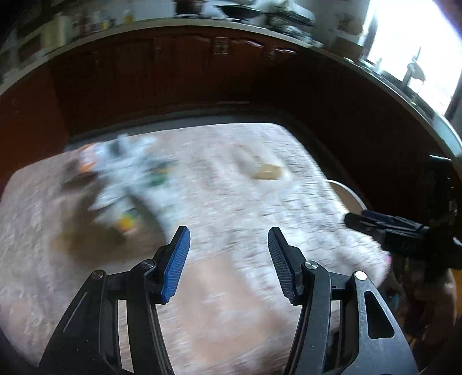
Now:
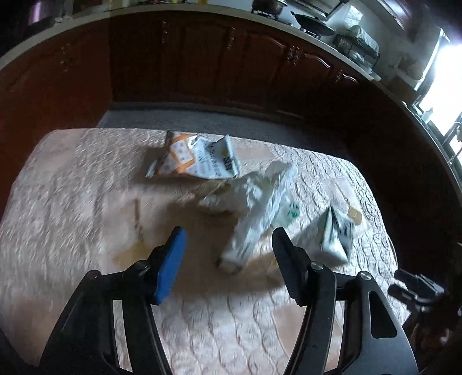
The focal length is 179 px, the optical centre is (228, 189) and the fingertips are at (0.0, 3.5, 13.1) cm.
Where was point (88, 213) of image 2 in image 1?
[38, 219]
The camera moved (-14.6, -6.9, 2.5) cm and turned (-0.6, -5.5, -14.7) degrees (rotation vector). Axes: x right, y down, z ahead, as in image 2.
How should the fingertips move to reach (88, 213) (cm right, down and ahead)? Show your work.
Same point in image 1: (38, 219)
Lens distortion: too large to triangulate
Estimated depth ≈ 18.9 cm
Right of the camera ≈ -19.3 cm
Down from the camera ≈ 3.3 cm
From the fingertips = (right, down, depth) - fingertips = (-19.3, 3.3, 18.9) - (0.0, 3.5, 13.1) = (-19.3, -0.2, 5.8) cm
Between the fingers? no
